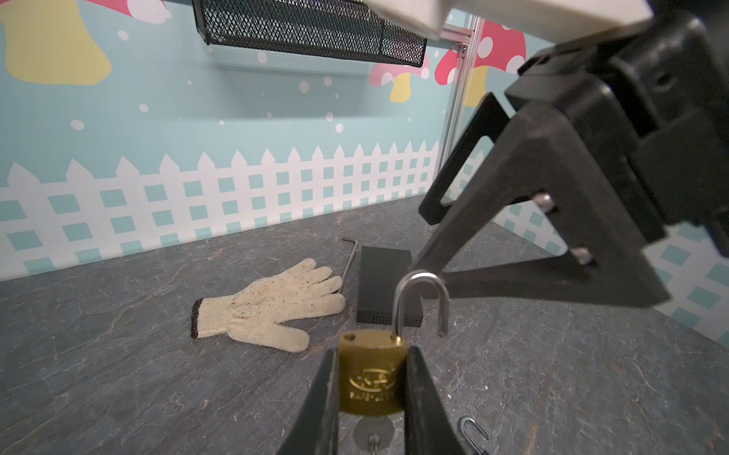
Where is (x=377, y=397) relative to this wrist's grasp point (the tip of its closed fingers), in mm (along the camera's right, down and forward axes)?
(4, 4, -10)

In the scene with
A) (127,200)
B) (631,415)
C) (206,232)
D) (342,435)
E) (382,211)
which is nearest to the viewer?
(342,435)

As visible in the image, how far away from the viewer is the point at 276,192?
2.037ft

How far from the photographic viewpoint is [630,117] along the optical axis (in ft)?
0.21

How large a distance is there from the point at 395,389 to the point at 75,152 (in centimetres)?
60.3

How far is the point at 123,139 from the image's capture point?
43.5 cm

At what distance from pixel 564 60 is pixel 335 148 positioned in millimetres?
610

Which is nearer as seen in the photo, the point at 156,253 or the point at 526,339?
the point at 526,339

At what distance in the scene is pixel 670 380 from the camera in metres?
0.35

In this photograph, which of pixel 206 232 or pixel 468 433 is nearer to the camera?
pixel 468 433

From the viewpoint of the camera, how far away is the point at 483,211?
0.08 m

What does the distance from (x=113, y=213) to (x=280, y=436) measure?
48.2 centimetres

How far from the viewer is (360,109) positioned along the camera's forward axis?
656 millimetres

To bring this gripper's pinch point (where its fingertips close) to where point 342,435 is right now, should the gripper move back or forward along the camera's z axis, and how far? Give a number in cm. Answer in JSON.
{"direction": "forward", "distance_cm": 17.3}

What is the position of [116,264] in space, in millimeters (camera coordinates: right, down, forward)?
(-440, 73, 442)

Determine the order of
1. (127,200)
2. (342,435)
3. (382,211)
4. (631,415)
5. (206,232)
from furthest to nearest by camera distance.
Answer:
1. (382,211)
2. (206,232)
3. (127,200)
4. (631,415)
5. (342,435)

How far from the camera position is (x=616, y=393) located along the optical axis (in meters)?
0.33

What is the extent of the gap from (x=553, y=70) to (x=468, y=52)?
2.600ft

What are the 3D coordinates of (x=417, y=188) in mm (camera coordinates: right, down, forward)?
(168, -103, 890)

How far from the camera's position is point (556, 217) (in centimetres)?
7.5

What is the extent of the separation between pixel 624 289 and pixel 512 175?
0.156 feet

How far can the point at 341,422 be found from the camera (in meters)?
0.28

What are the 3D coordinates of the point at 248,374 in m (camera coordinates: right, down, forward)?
(-0.148, 0.176, 0.310)

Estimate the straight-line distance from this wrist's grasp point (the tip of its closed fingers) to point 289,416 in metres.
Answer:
0.25

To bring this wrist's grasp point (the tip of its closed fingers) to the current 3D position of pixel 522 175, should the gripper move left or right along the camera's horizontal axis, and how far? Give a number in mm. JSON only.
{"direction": "right", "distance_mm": 44}
